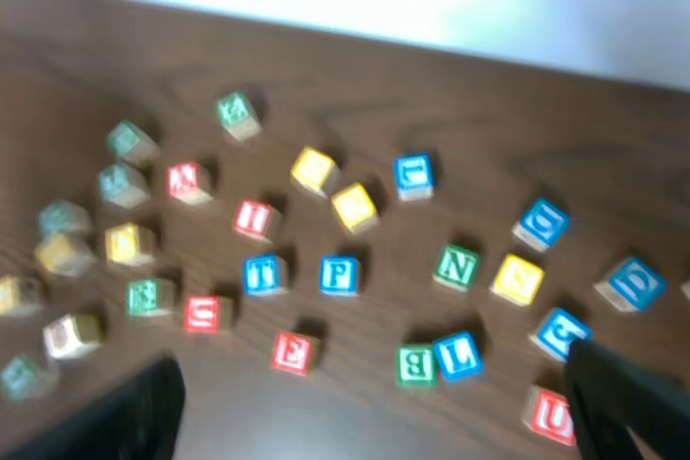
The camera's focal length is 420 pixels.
Question: What's the remaining forward stroke to the green-edged cube near (414, 355)?
Answer: ~0.183 m

Question: need to line the fingers up with the yellow-faced cube near (516, 281), which way, left or right?
Answer: Right

Question: By how much, and which way, is the green-edged cube near (414, 355) off to the side of the gripper?
Answer: Right: 0.041 m

Question: What's the approach distance from the fingertips to the yellow-faced cube near (516, 281)?
Answer: ~0.208 m

